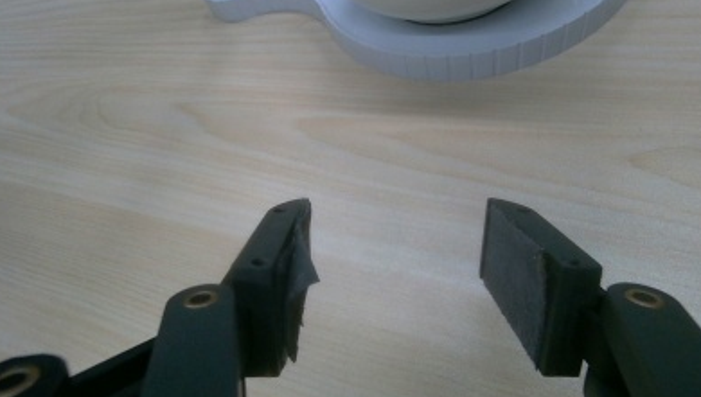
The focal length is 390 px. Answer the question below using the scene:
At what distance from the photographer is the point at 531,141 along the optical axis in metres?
0.16

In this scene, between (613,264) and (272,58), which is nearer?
(613,264)

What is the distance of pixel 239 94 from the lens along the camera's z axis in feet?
0.73

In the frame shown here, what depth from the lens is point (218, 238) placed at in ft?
0.59

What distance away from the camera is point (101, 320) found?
178mm

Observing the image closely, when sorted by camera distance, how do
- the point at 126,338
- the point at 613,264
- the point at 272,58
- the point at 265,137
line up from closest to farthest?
the point at 613,264 → the point at 126,338 → the point at 265,137 → the point at 272,58

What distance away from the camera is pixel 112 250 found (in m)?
0.20

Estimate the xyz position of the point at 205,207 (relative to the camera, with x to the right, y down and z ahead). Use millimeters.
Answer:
(-70, 4, 191)

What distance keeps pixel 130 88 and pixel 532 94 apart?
0.24 metres

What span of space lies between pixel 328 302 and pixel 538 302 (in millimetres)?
90

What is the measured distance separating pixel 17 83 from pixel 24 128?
0.06 meters

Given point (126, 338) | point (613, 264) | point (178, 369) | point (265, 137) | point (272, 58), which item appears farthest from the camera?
point (272, 58)

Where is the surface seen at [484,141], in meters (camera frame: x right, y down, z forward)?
(0.056, -0.024, 0.163)

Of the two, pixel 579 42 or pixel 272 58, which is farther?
pixel 272 58

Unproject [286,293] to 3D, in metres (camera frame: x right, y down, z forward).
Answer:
(-0.013, 0.019, 0.077)

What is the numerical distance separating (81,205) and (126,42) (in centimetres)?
13.7

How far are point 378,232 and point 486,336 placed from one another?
55 millimetres

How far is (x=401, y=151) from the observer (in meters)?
0.17

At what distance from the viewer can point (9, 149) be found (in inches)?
10.41

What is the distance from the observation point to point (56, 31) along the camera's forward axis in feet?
1.07

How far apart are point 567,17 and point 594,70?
2.5 centimetres

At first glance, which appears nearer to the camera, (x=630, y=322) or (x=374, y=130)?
(x=630, y=322)

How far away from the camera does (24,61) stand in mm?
317
